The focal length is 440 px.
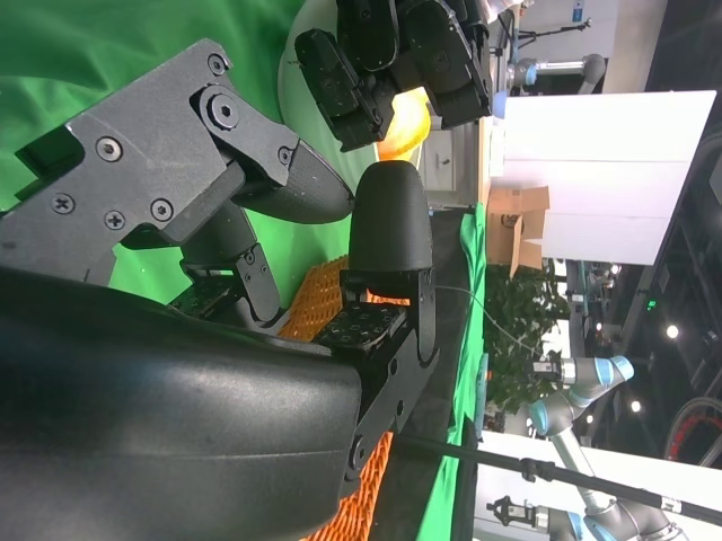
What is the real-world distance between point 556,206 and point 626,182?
1.165 ft

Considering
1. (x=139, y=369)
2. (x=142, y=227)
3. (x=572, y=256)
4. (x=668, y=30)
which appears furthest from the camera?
(x=668, y=30)

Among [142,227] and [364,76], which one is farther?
[364,76]

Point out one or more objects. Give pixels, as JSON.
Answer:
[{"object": "orange roll", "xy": [408, 123]}]

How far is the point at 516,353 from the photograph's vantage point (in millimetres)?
4064

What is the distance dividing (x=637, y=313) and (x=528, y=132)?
11.628 ft

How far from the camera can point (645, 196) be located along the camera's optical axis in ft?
7.474

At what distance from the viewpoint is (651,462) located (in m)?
1.727

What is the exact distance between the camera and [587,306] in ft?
16.072

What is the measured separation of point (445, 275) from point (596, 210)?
1.614m

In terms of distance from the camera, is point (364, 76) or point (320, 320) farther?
point (320, 320)

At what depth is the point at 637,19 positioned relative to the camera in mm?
3534

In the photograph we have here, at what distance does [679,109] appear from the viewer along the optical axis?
1.962 meters

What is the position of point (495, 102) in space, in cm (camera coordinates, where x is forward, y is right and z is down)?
(208.8, 61.8, -80.1)

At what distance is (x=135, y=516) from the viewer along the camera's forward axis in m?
0.063

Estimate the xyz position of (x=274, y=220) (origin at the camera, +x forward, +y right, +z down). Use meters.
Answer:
(0.380, -0.080, -0.042)

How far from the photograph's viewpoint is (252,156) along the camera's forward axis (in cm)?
11.3

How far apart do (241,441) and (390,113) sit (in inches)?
9.00
